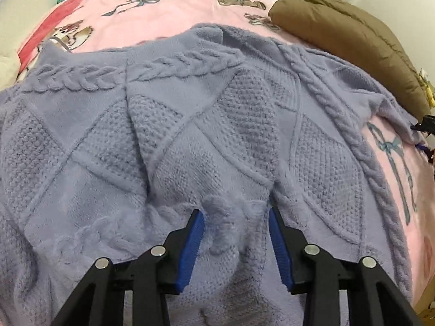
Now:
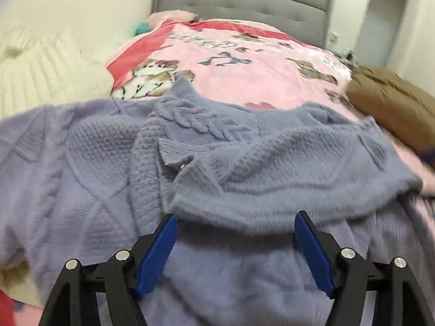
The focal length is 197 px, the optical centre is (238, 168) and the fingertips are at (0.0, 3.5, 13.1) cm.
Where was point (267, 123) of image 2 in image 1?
[139, 56]
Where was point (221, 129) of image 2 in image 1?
[77, 80]
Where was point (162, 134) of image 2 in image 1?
[21, 107]
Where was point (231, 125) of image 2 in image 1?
[91, 72]
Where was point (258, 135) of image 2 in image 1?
[124, 72]
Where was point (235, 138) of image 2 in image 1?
[94, 84]
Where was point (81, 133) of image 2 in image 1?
out of view
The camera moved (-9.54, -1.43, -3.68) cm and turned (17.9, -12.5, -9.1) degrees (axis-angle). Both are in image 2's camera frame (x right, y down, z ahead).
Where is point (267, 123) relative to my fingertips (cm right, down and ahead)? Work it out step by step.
Match in image 1: (139, 56)
Lens distortion: too large to triangulate
Depth by eye ≈ 26.8 cm
Right of the camera ≈ 4.2 cm
Down from the camera ≈ -6.3 cm
From the fingertips = (right, down, depth) - fingertips = (4.2, -6.3, 26.8) - (0.0, 3.5, 13.1) = (4.2, -9.8, 13.7) cm
If I closed now, would that point be between the fingertips? no
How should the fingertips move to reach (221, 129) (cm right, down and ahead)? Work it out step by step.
Match in image 1: (77, 80)
Lens distortion: too large to triangulate
Depth by eye ≈ 23.1 cm
Right of the camera = (x - centre x) × depth / focal length = (221 - 238) × 23.1 / 197 = -2.0 cm
Down from the camera = (y - centre y) × depth / focal length = (129 - 168) × 23.1 / 197 = -4.6 cm
From the fingertips = (right, down, depth) - fingertips = (-2.0, -4.6, 23.1) - (0.0, 3.5, 13.1) = (-2.0, -8.1, 10.0) cm
If I closed now, would that point be between the fingertips? no
